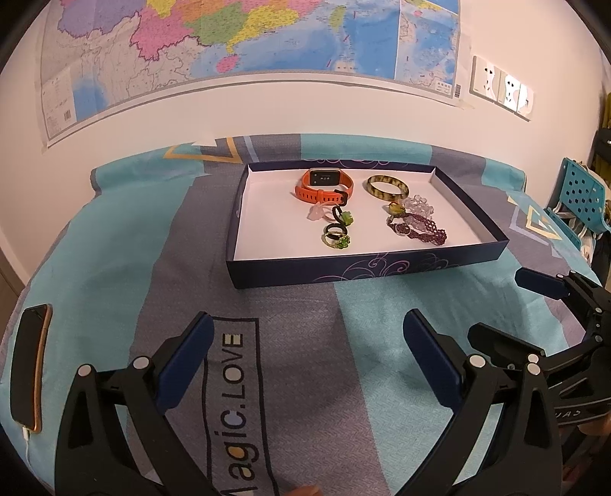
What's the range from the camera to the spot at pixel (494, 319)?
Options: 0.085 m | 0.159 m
0.159 m
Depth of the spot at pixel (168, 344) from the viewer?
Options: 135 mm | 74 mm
74 mm
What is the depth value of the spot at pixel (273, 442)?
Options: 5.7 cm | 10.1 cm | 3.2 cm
10.1 cm
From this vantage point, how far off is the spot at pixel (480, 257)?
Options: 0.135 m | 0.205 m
0.205 m
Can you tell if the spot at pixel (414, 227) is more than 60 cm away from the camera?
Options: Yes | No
No
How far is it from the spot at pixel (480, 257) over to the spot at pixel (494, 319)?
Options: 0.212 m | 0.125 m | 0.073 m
0.073 m
